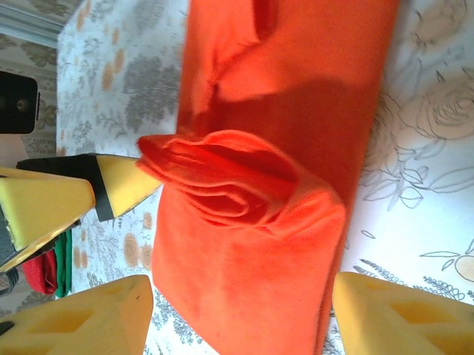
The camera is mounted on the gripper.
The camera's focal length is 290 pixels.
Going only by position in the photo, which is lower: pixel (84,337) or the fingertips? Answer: pixel (84,337)
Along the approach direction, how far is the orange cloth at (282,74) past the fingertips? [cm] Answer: 10.4 cm
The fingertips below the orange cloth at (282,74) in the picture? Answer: yes
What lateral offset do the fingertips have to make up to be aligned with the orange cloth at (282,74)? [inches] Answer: 1.0 in to the right
